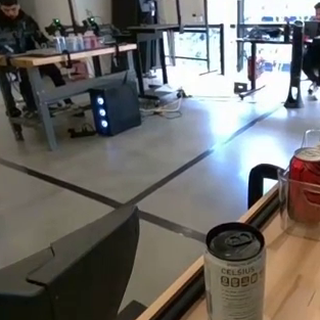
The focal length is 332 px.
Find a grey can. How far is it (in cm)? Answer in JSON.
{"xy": [234, 284], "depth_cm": 28.6}
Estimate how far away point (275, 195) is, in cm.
64.0
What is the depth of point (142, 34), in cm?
391.0
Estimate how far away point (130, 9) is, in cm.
388.9
